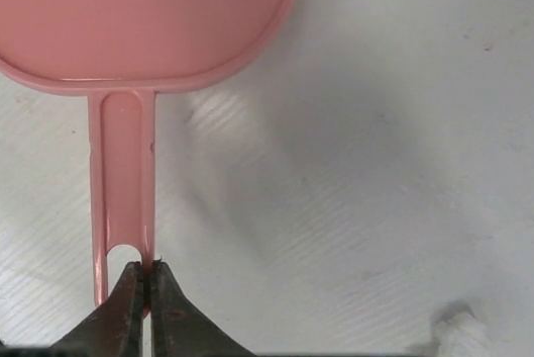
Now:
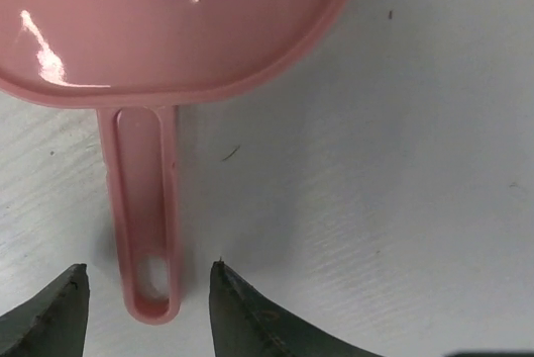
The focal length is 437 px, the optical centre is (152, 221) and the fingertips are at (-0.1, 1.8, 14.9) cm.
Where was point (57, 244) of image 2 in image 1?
[79, 201]
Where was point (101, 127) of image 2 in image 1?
[90, 111]
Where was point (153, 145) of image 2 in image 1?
[134, 128]
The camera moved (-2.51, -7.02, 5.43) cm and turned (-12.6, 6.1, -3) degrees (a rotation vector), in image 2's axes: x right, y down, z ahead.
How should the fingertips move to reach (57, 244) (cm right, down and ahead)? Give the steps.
Same point in image 1: (79, 201)
Lens distortion: small
With the camera's turn undone = (79, 201) rotated by (12.6, -6.1, 3) degrees = (30, 95)
Disparity in y = 95 − 244 = -149 px
Pixels from centre = 95 − 221 = -126 px
Depth = (focal length × move down − pixels from centre × move ahead) / disparity = (437 × (-7.02) − (-126) × 5.43) / (-149) = (-3067.74 − (-684.18)) / (-149) = -2383.56 / (-149) = 16.0 cm
Right of the camera = (x − centre x) × depth / focal length = (57 − 152) × 16.0 / 437 = -3.5 cm
Down from the camera = (y − centre y) × depth / focal length = (244 − 221) × 16.0 / 437 = 0.8 cm
From the fingertips = (right, down, depth) − fingertips = (-3.5, 0.8, 16.0) − (-0.1, 1.8, 14.9) = (-3.4, -1.0, 1.1) cm
Between the fingers? maybe
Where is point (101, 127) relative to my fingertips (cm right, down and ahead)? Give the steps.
Same point in image 1: (90, 111)
Lens distortion: small
With the camera's turn undone = (90, 111) rotated by (12.6, -6.1, 3) degrees = (43, -8)
Disparity in y = -8 − 127 = -135 px
Pixels from centre = -8 − 221 = -229 px
Depth = (focal length × move down − pixels from centre × move ahead) / disparity = (437 × (-7.02) − (-229) × 5.43) / (-135) = (-3067.74 − (-1243.47)) / (-135) = -1824.27 / (-135) = 13.5 cm
Right of the camera = (x − centre x) × depth / focal length = (101 − 152) × 13.5 / 437 = -1.6 cm
Down from the camera = (y − centre y) × depth / focal length = (127 − 221) × 13.5 / 437 = -2.9 cm
From the fingertips = (right, down, depth) − fingertips = (-1.6, -2.9, 13.5) − (-0.1, 1.8, 14.9) = (-1.5, -4.7, -1.4) cm
Between the fingers? no
